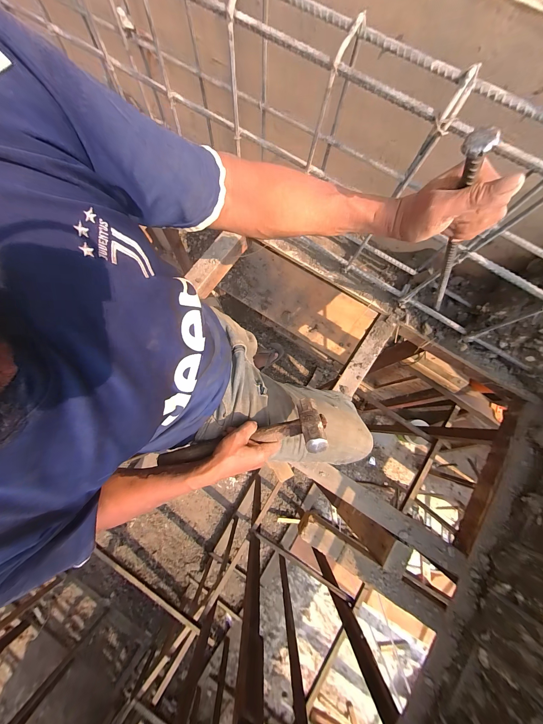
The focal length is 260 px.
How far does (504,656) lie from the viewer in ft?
1.447

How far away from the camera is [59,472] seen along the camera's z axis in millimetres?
202

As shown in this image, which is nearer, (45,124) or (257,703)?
(45,124)

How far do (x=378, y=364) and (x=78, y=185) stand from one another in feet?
4.252

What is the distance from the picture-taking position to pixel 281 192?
1.062 feet

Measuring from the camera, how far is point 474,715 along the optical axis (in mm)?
442

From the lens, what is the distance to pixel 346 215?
1.096 feet

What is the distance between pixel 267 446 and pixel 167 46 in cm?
85.0

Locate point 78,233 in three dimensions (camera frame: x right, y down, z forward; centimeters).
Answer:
(-14.2, -9.4, 18.9)

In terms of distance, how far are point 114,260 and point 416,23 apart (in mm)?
534

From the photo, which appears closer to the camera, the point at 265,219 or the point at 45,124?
the point at 45,124

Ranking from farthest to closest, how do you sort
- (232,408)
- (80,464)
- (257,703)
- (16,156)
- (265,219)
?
(257,703) → (232,408) → (265,219) → (80,464) → (16,156)

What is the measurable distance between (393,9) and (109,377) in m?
0.616

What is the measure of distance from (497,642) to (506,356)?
0.548 meters

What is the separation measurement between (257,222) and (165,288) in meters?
0.157

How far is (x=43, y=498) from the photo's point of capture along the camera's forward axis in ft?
0.670

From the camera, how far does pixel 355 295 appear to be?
2.264 ft

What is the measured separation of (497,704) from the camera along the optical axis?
0.427m

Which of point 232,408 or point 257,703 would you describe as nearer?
point 232,408

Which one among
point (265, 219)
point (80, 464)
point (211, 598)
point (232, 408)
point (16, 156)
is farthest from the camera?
point (211, 598)

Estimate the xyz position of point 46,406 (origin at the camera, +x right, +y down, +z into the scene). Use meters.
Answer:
(-0.151, 0.030, 0.167)

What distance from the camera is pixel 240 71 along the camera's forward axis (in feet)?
1.797

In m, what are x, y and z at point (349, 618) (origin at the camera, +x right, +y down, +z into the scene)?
(0.416, 1.377, 1.354)
